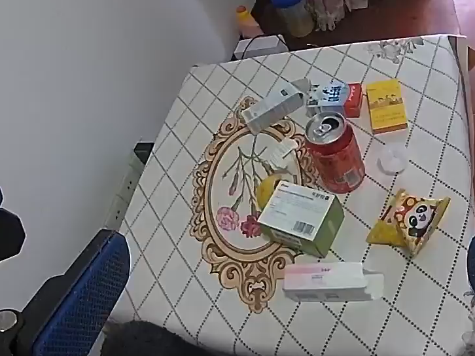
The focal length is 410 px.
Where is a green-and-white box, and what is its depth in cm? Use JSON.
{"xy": [302, 220], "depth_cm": 49.5}
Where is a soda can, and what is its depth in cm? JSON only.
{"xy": [336, 153], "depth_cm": 50.4}
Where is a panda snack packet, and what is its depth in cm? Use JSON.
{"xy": [410, 222], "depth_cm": 45.6}
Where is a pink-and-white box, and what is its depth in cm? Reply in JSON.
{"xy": [332, 282], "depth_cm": 43.9}
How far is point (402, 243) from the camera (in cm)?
47.2
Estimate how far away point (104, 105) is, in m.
0.906
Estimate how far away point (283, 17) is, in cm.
155.5
